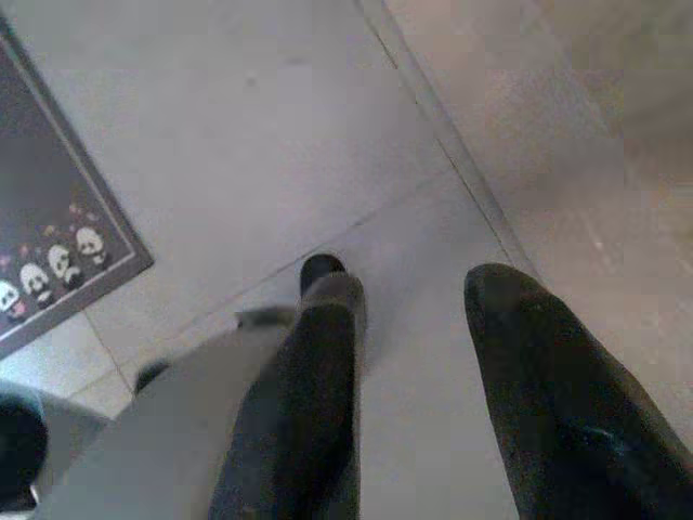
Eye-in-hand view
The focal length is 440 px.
Prompt: Depth reading at the point at (631,29)?
A. 83 cm
B. 14 cm
C. 25 cm
D. 46 cm
Response: C.

Prompt: Does the point at (364,16) fall at a range of less than 20 cm from the camera?
A. Yes
B. No
Response: B.

Prompt: Next, the distance between the point at (589,137) and the point at (631,29).
A. 27 cm
B. 10 cm
C. 6 cm
D. 16 cm
Response: B.

